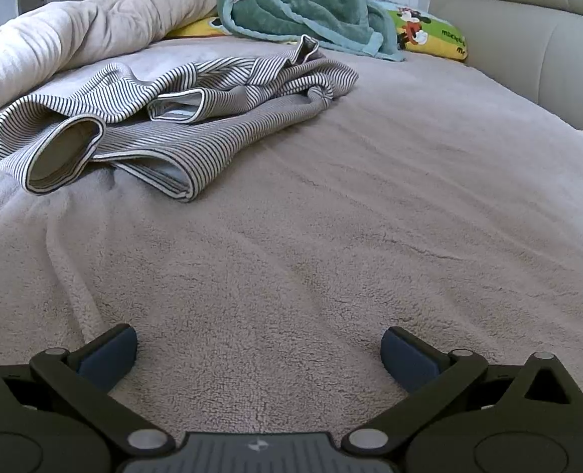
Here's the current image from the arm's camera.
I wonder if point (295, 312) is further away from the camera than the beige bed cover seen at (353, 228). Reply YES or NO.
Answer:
NO.
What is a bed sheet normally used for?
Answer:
It covers a mattress so that it stays clean and is comfortable to lie on.
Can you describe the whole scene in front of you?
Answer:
I'm looking across a bed with a wrinkled greyish-beige cover. A crumpled striped cloth lies on the left near a pale rolled-up bedding bundle, and a teal fabric item rests on something yellow with a colourful print at the back. My gripper's two fingers are open at the bottom of the view.
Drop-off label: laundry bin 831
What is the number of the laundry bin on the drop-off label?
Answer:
Bin 831
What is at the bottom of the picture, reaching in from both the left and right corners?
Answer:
Your black gripper fingers
